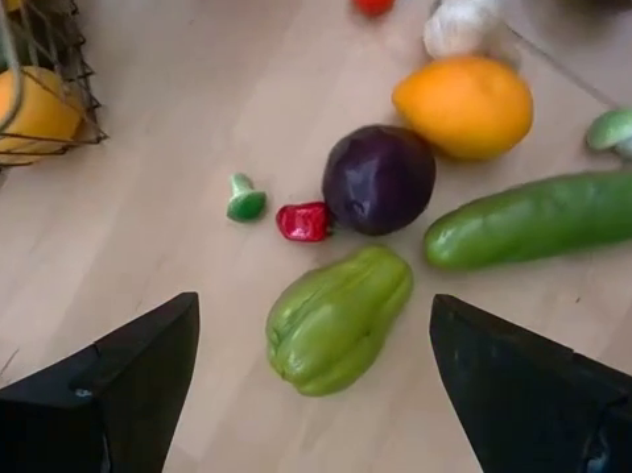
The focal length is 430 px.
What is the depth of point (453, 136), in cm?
24.3
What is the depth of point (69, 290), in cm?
32.1
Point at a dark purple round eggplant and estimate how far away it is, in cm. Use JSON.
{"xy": [378, 177], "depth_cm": 23.9}
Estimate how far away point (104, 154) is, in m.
0.317
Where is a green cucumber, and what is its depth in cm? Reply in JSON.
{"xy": [557, 218], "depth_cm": 23.8}
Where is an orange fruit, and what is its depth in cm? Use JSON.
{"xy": [465, 107], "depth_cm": 23.5}
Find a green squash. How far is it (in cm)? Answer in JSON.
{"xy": [338, 319], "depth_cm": 23.7}
